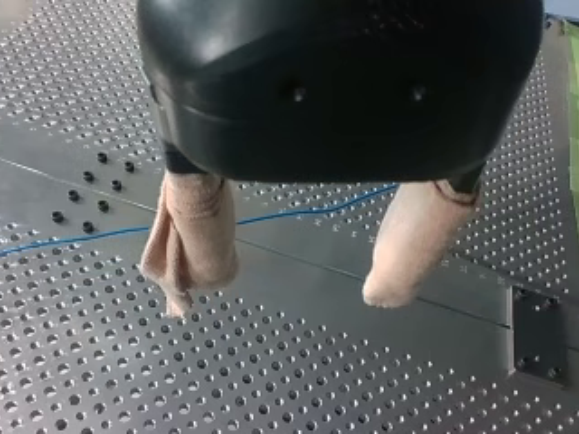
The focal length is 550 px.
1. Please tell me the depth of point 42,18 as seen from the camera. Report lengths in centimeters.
That's 72 centimeters.
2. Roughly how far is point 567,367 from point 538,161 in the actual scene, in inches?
It comes to 12 inches.
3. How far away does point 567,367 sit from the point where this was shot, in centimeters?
Roughly 52 centimeters.
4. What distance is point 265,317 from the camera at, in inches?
About 19 inches from the camera.
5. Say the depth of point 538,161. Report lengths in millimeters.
Point 538,161 sits about 726 millimeters away.
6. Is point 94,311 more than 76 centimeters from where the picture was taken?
no
